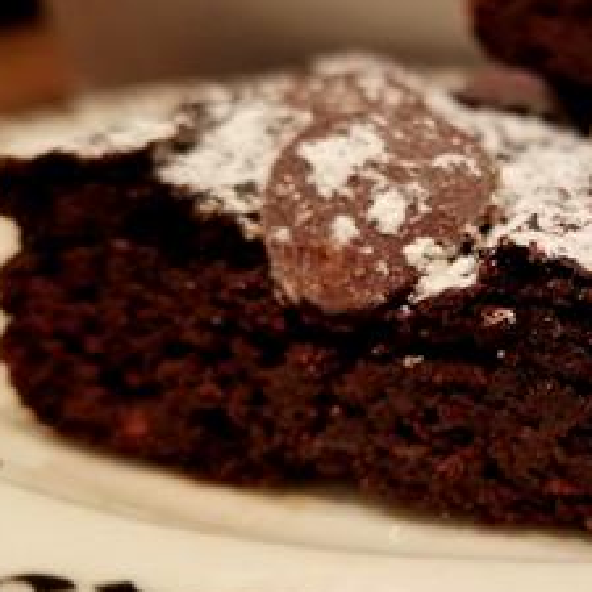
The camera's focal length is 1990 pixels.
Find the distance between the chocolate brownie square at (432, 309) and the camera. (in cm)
15.3 centimetres

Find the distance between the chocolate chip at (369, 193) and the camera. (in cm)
15.9 centimetres

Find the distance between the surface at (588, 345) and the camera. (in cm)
15.2 centimetres

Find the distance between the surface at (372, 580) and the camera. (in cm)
13.6 centimetres

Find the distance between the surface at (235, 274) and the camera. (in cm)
16.0 centimetres

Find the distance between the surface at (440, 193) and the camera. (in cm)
15.9 centimetres

